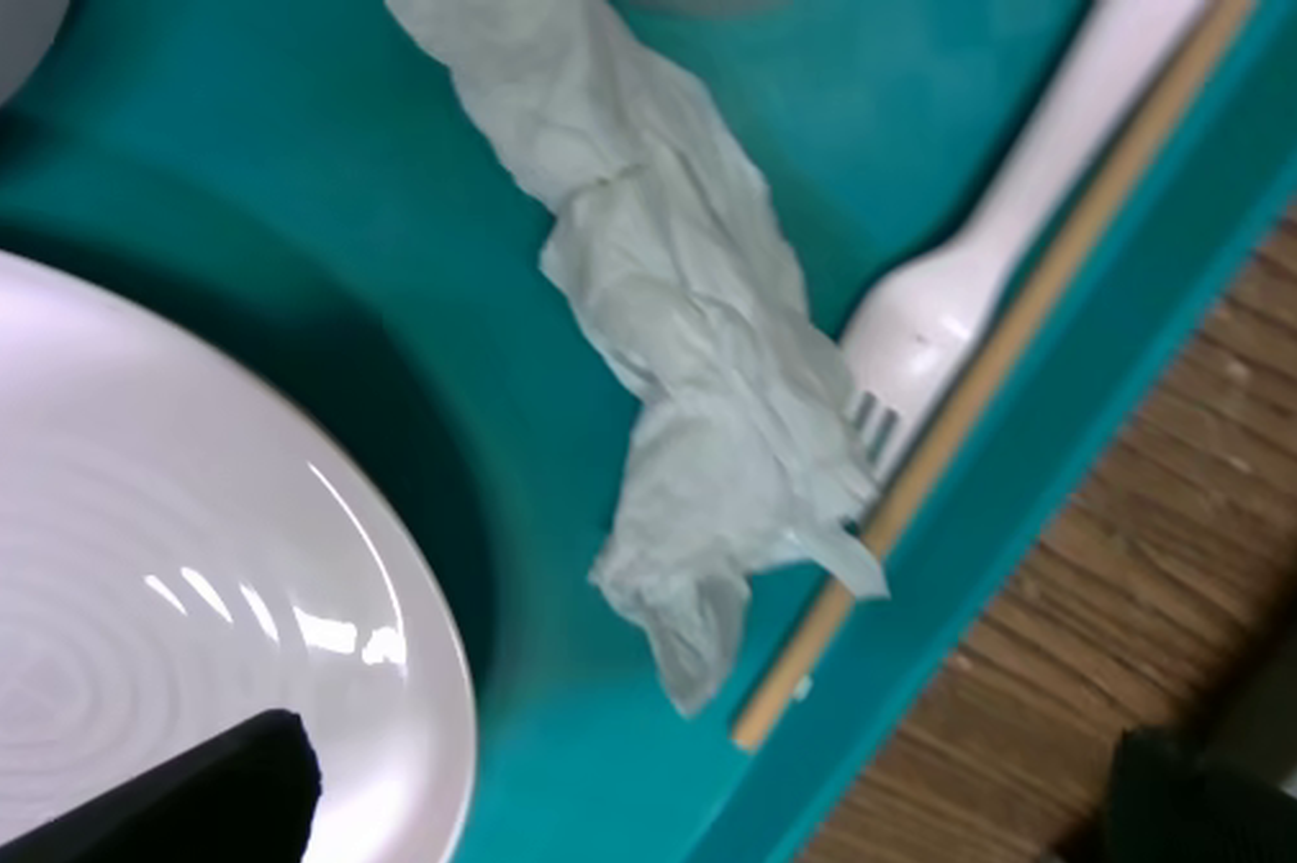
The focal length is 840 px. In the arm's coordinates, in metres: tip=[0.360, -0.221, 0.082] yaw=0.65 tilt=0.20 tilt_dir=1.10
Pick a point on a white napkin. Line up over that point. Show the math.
White napkin: at (669, 258)
Going straight down, the gripper lands at: (648, 527)
Gap right in the picture ≈ 0.004 m
Gap up in the picture ≈ 0.048 m
Picture right, in the arm's axes = (cos(yaw), sin(yaw)) = (cos(0.65), sin(0.65)) = (0.796, 0.605)
Picture up, in the arm's axes = (-sin(yaw), cos(yaw)) = (-0.605, 0.796)
Move = gap right × picture right + gap up × picture up = 0.004 × (0.796, 0.605) + 0.048 × (-0.605, 0.796) = (-0.026, 0.041) m
Goal = tip + move = (0.360, -0.221) + (-0.026, 0.041) = (0.334, -0.180) m
Length of the move = √((-0.026)² + 0.041²) = 0.049 m
Lined up before moving (within 0.02 m)? 0.049 ≥ 0.02, so no
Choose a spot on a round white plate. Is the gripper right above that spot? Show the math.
Round white plate: at (160, 579)
Going straight down, the gripper lands at: (648, 527)
Gap right in the picture ≈ -0.096 m
Gap up in the picture ≈ -0.016 m
Picture right, in the arm's axes = (cos(yaw), sin(yaw)) = (cos(0.65), sin(0.65)) = (0.796, 0.605)
Picture up, in the arm's axes = (-sin(yaw), cos(yaw)) = (-0.605, 0.796)
Move = gap right × picture right + gap up × picture up = -0.096 × (0.796, 0.605) + (-0.016) × (-0.605, 0.796) = (-0.067, -0.071) m
Goal = tip + move = (0.360, -0.221) + (-0.067, -0.071) = (0.293, -0.292) m
Length of the move = √((-0.067)² + (-0.071)²) = 0.098 m
Lined up (within 0.02 m)? 0.098 ≥ 0.02, so no
